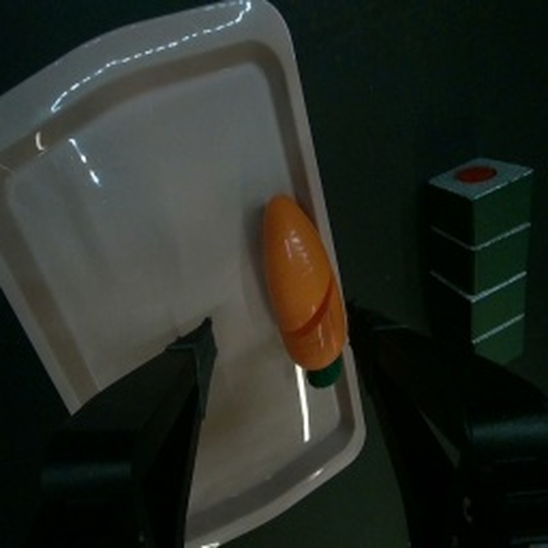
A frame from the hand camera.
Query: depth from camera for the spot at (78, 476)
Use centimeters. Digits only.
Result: 6.9
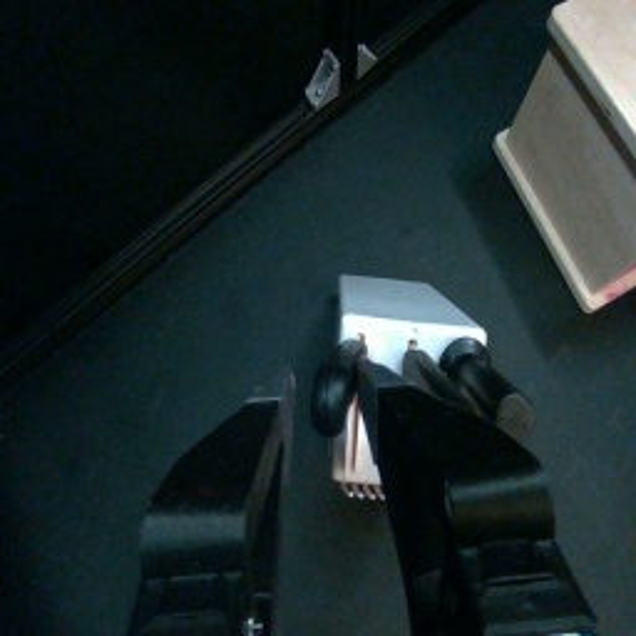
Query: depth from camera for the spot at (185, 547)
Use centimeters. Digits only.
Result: 6.9
